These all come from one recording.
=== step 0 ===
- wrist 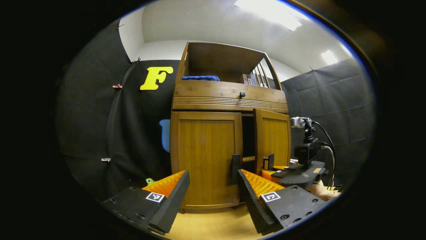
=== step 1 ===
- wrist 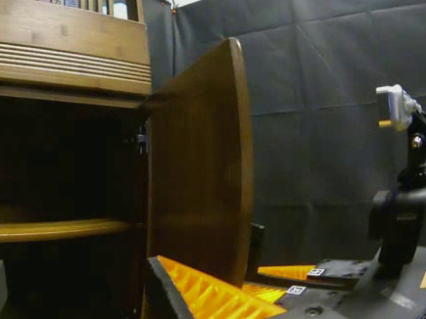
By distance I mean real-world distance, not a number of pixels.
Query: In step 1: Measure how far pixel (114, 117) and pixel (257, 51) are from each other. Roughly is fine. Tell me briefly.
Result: Somewhere around 90 cm.
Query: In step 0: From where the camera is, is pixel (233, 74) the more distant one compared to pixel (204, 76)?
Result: yes
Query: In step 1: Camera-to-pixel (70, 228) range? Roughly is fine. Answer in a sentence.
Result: It's 41 cm away.
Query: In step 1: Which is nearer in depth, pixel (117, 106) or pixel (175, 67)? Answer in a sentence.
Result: Pixel (117, 106) is closest.
